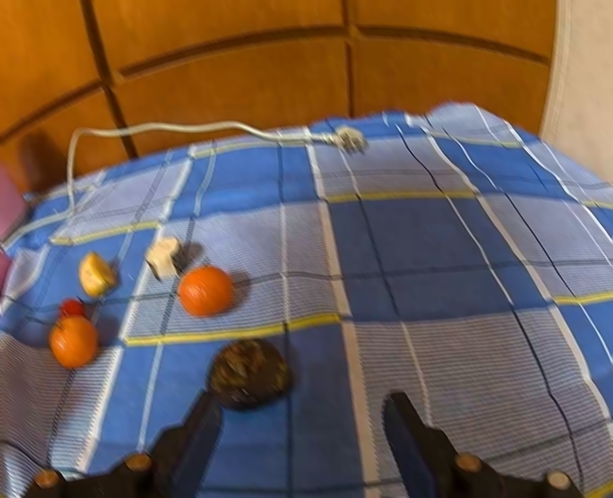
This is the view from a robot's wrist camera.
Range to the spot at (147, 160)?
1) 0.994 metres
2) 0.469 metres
2
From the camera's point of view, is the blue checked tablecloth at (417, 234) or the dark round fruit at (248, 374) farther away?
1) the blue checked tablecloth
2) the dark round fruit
1
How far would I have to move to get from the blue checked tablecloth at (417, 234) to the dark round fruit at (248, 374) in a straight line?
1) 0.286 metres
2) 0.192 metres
2
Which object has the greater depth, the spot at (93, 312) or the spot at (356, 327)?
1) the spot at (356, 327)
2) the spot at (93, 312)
2
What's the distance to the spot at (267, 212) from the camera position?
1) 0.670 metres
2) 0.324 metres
2
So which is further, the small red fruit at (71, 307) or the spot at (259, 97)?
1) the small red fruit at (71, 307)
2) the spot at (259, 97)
2
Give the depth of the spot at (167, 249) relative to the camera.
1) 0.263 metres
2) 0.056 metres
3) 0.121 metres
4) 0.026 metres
1
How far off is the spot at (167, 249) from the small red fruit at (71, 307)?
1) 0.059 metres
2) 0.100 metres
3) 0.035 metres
2
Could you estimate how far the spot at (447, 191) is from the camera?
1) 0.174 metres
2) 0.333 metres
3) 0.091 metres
2
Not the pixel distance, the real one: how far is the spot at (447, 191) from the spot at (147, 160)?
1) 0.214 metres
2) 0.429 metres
2
